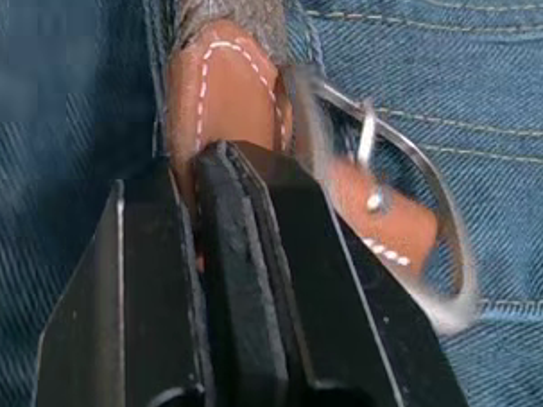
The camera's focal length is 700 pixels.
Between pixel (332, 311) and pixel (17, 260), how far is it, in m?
0.053
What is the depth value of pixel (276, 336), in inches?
2.5
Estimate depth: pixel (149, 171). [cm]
8.0
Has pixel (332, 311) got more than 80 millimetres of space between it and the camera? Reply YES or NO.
NO
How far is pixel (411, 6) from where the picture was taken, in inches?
5.4
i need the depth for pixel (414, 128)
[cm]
12.9
